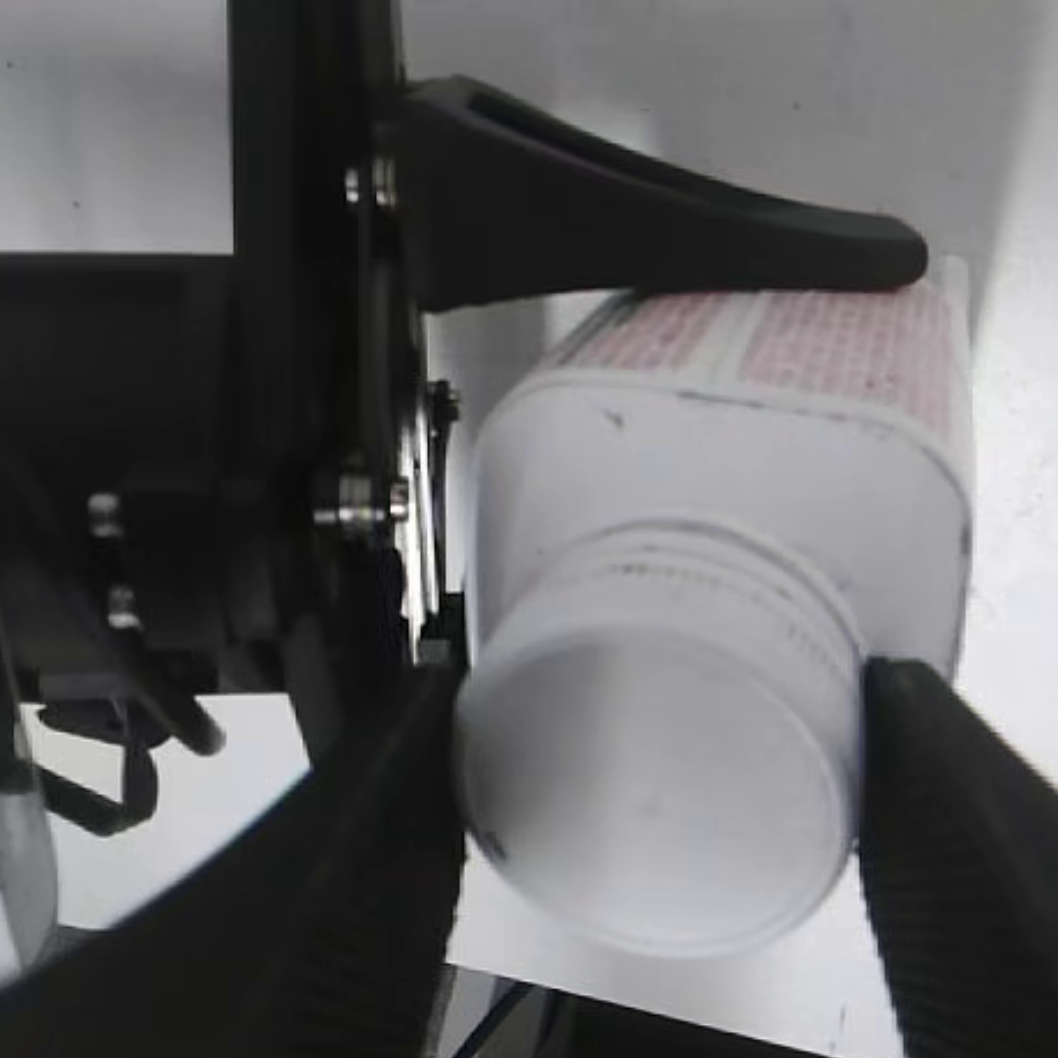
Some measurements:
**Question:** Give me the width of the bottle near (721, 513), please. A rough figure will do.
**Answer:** 5 centimeters

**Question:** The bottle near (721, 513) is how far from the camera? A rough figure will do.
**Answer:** 11 centimeters

